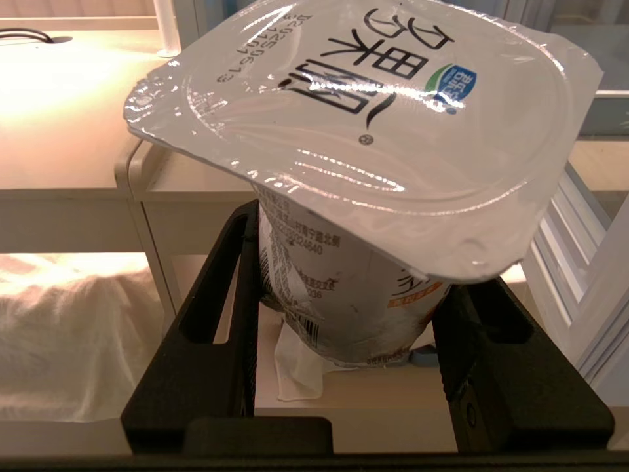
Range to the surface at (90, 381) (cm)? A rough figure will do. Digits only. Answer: 78
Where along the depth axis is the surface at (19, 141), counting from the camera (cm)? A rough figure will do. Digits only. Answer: 55
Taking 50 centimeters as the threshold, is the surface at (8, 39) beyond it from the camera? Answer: Yep
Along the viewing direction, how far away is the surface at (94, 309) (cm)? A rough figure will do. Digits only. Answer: 75
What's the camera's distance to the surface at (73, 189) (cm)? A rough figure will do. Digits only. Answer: 47
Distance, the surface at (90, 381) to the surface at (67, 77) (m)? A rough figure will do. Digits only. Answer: 0.55
